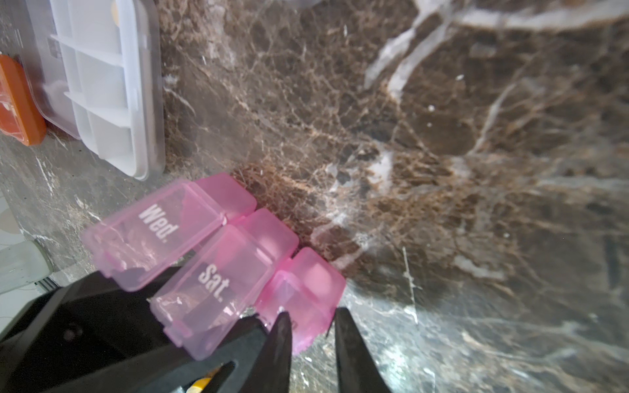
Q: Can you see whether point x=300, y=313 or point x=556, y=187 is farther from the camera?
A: point x=300, y=313
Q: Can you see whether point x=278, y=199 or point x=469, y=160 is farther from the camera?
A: point x=278, y=199
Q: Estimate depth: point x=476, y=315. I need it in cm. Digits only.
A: 8.4
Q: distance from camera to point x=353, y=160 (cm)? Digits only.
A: 8.7
